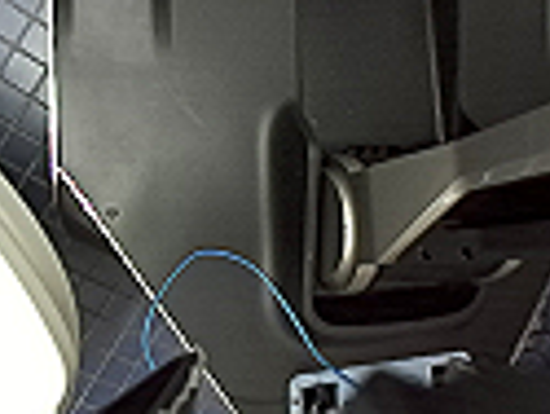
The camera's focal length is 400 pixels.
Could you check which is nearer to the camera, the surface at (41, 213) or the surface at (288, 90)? the surface at (288, 90)
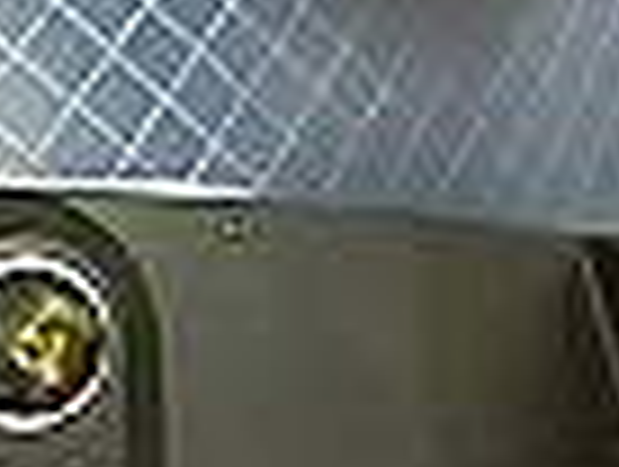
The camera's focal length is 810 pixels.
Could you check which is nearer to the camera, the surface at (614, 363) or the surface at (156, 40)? the surface at (614, 363)
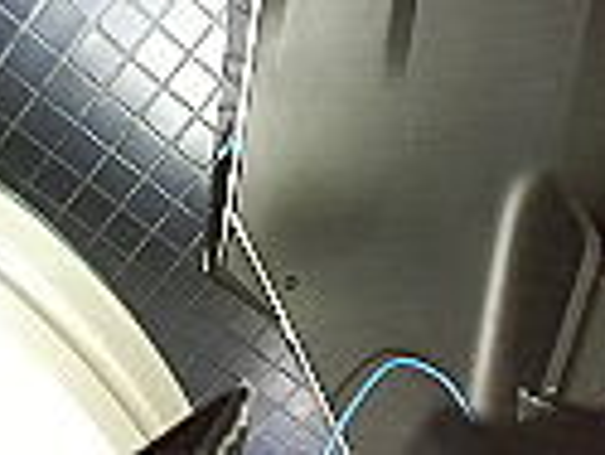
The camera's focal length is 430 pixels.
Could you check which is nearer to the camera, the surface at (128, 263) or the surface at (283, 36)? the surface at (283, 36)
